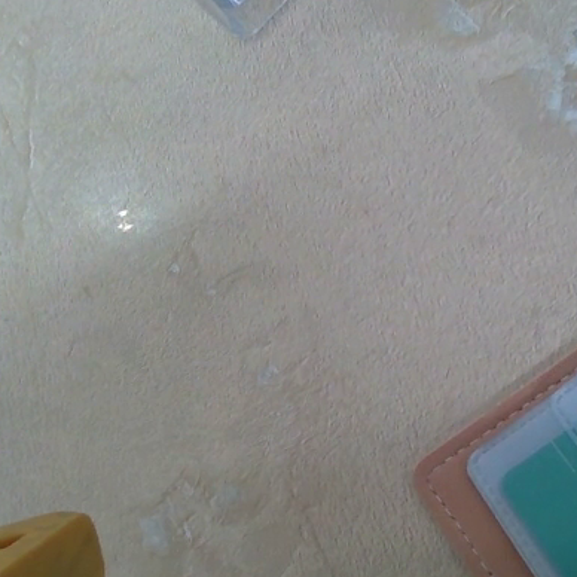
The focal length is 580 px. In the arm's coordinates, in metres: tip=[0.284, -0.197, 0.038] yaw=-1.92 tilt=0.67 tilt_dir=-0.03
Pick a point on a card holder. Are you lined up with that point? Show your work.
Card holder: pixel (451, 479)
Going straight down, the gripper lands at: (409, 510)
Error right in the picture ≈ 0.008 m
Error up in the picture ≈ 0.006 m
Picture right, in the arm's axes = (cos(yaw), sin(yaw)) = (cos(-1.92), sin(-1.92)) = (-0.342, -0.940)
Picture up, in the arm's axes = (-sin(yaw), cos(yaw)) = (0.940, -0.342)
Move = error right * picture right + error up * picture up = 0.008 * (-0.342, -0.940) + 0.006 * (0.940, -0.342) = (0.003, -0.010) m
Target = tip + move = (0.284, -0.197) + (0.003, -0.010) = (0.287, -0.207) m
Distance to move = sqrt(0.003^2 + (-0.010)^2) = 0.010 m
Lined up (within 0.02 m)? 0.010 < 0.02, so yes
